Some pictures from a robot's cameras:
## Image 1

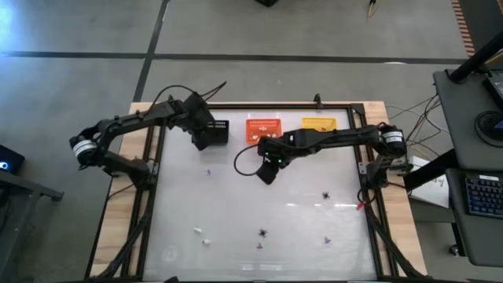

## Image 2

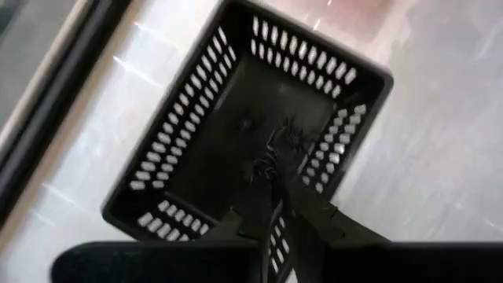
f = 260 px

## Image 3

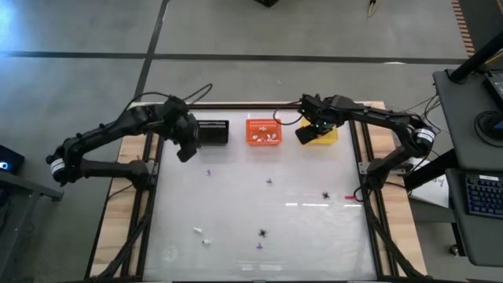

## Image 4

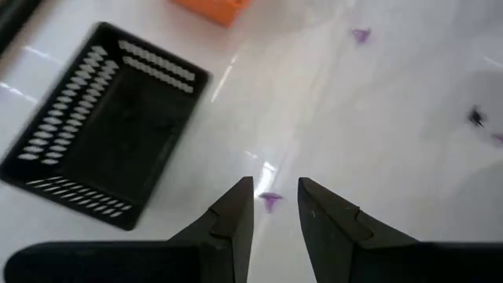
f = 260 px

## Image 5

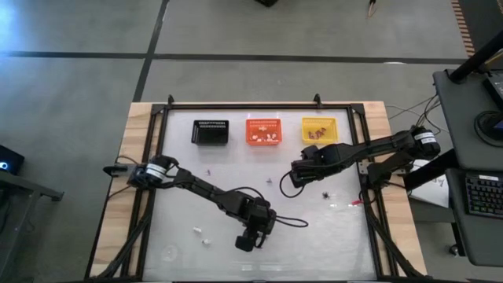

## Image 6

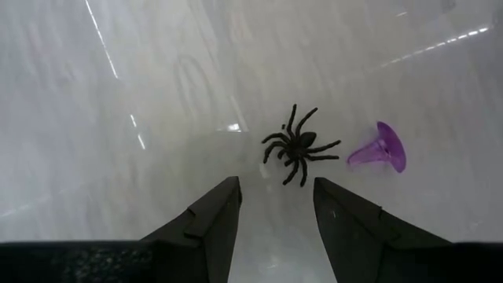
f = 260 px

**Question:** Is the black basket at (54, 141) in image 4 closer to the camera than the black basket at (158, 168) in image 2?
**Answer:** No.

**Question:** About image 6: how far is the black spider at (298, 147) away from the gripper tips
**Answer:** 2.0cm.

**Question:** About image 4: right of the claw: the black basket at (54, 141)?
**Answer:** No.

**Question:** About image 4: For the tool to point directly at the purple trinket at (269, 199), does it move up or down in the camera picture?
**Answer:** Down.

